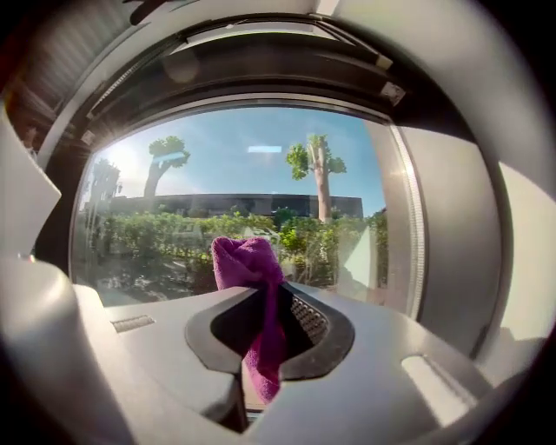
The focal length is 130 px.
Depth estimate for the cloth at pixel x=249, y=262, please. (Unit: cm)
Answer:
10.6 centimeters
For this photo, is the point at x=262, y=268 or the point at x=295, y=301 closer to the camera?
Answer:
The point at x=295, y=301
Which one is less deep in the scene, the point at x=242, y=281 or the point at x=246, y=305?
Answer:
The point at x=246, y=305
